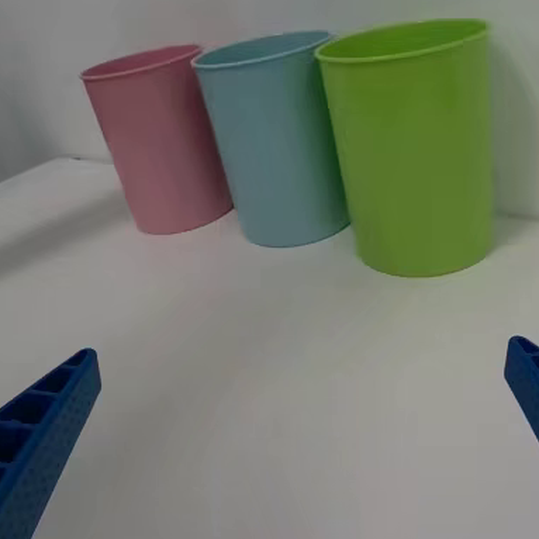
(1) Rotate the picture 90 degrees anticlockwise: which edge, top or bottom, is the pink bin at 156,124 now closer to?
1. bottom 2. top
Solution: 1. bottom
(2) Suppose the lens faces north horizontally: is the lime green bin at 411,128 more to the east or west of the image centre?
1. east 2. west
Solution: 1. east
